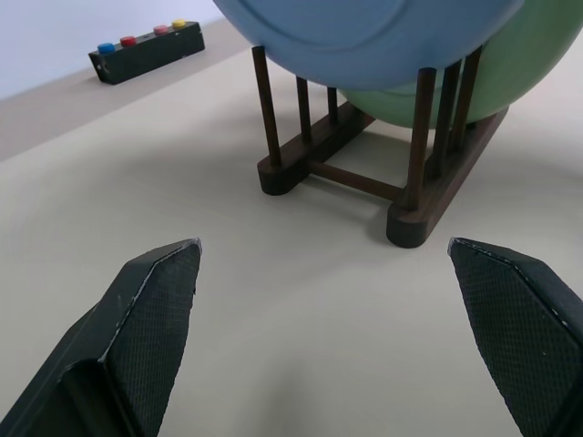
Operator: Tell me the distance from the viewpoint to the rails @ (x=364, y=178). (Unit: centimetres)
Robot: 24.7 cm
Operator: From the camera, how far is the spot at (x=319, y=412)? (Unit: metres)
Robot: 0.139 m
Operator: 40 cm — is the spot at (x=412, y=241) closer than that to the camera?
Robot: yes
